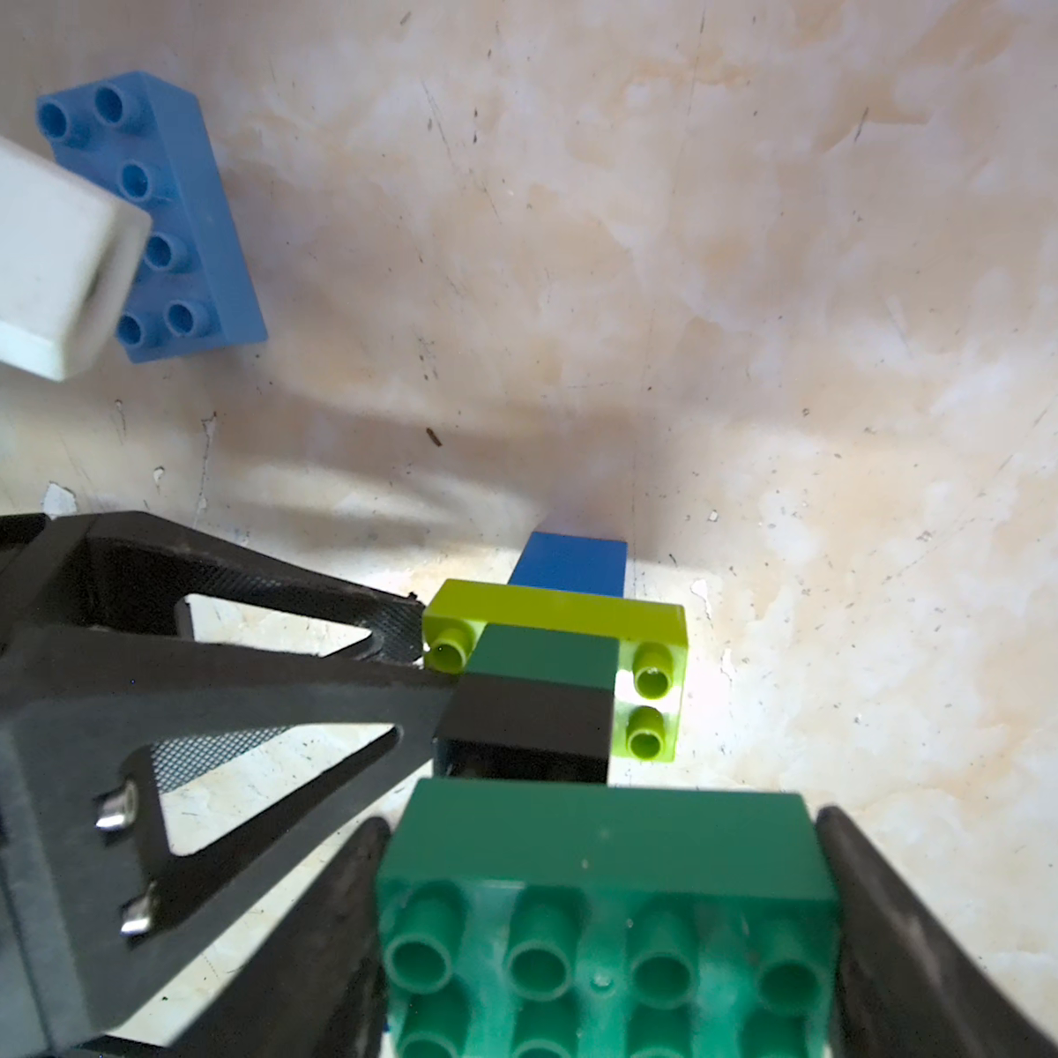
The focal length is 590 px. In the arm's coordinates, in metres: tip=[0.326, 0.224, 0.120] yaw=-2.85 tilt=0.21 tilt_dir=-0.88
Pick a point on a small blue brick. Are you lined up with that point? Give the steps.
Small blue brick: pixel (124, 126)
Where the gripper would land: (599, 849)
Gap right in the picture: about -0.127 m
Gap up in the picture: about 0.121 m
Picture right, in the arm's axes = (cos(yaw), sin(yaw)) = (cos(-2.85), sin(-2.85)) = (-0.958, -0.287)
Picture up, in the arm's axes = (-sin(yaw), cos(yaw)) = (0.287, -0.958)
Move = gap right * picture right + gap up * picture up = -0.127 * (-0.958, -0.287) + 0.121 * (0.287, -0.958) = (0.156, -0.079) m
Target = tip + move = (0.326, 0.224) + (0.156, -0.079) = (0.482, 0.145) m
Distance to move = sqrt(0.156^2 + (-0.079)^2) = 0.175 m
Lined up (within 0.02 m)? 0.175 >= 0.02, so no
